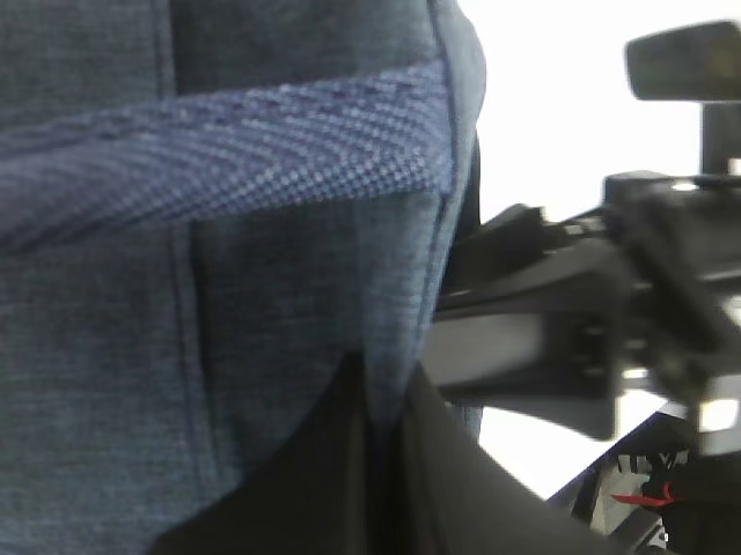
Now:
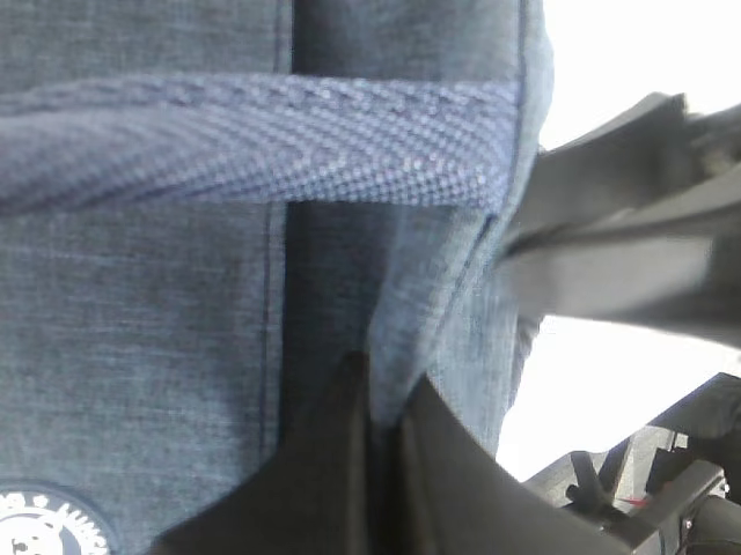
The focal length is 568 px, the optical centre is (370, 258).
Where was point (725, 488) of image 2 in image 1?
[664, 537]
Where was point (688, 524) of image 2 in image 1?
out of view
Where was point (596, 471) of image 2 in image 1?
hidden
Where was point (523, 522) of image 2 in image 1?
on the gripper
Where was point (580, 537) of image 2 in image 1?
on the gripper
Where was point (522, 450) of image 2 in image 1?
hidden
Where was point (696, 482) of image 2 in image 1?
[633, 534]
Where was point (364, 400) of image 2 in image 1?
on the gripper
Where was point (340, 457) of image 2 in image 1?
on the gripper
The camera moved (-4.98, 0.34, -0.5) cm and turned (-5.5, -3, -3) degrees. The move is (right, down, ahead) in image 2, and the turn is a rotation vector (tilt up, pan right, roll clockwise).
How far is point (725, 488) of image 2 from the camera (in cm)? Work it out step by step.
In image 1: (664, 537)
Lens distortion: small
Without the rotation = (664, 537) rotated by (5.5, 3, 3) degrees = (676, 494)
Parallax in x = 676 - 725 = -49 px
Pixels from centre = 676 - 370 = 306 px
Depth = (focal length · move right - pixels from centre · move ahead) / parallax = (568 · (-4.98) - 306 · (-0.5)) / (-49) = (-2828.64 - (-153)) / (-49) = -2675.64 / (-49) = 54.6 cm
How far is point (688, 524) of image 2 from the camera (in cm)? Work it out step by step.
In image 1: out of view, so can't triangulate
Estimated depth ≈ 51.4 cm
